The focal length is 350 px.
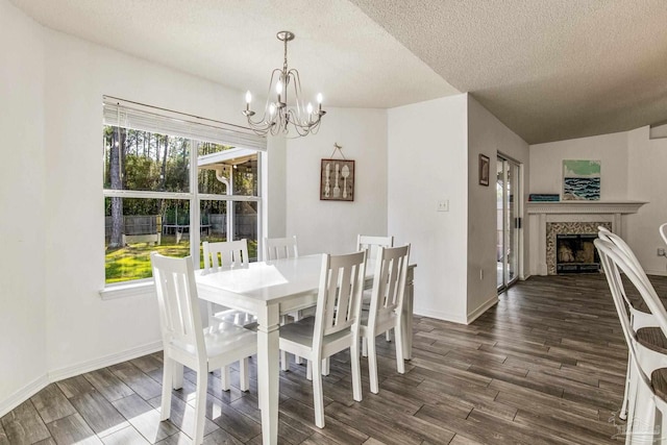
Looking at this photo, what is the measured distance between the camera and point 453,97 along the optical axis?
3648 mm

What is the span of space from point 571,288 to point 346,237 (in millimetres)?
3649

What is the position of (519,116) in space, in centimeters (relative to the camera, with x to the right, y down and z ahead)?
(236, -135, 445)

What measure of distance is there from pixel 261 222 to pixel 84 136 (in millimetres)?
1739

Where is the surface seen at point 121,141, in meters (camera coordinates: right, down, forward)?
(-1.70, -0.65, 2.81)

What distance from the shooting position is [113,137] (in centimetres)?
276

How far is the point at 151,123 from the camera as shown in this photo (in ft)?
9.35

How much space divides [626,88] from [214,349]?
14.8 feet

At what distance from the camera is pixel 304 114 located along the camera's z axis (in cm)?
399

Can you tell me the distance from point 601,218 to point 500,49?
5186mm

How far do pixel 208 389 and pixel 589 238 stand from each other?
6799mm

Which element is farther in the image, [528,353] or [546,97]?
[546,97]

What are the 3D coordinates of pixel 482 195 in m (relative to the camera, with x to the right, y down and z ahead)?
(1.69, -0.31, 4.01)

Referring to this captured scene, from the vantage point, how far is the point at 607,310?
4.07 meters

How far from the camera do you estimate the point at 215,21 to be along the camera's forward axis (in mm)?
2256

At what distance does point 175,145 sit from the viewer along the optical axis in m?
3.13

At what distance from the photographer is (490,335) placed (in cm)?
327

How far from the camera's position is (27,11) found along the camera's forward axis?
7.08 ft

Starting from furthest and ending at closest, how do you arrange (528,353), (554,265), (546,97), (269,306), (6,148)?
1. (554,265)
2. (546,97)
3. (528,353)
4. (6,148)
5. (269,306)

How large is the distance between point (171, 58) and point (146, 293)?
1.89m

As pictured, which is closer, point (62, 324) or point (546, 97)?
point (62, 324)

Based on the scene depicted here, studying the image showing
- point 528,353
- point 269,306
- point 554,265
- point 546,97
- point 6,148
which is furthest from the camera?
point 554,265

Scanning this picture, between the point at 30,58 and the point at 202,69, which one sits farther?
the point at 202,69
